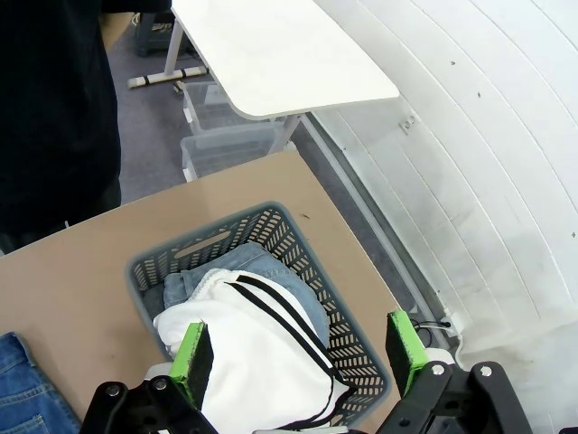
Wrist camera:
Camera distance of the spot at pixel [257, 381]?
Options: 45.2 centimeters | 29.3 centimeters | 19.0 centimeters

29.3 centimeters

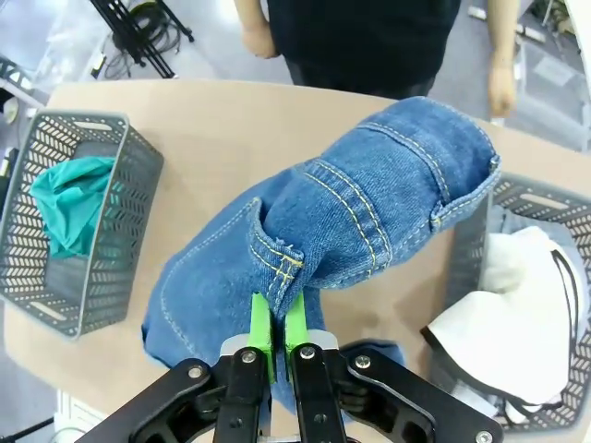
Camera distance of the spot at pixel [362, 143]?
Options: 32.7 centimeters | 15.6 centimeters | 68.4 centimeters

15.6 centimeters

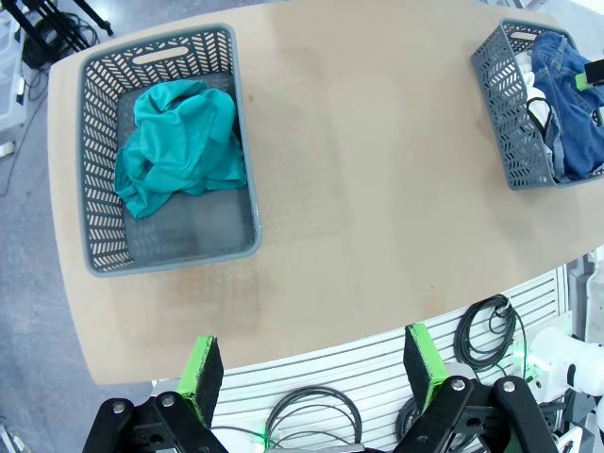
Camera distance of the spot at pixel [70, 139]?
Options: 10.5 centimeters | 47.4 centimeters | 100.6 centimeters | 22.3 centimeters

47.4 centimeters

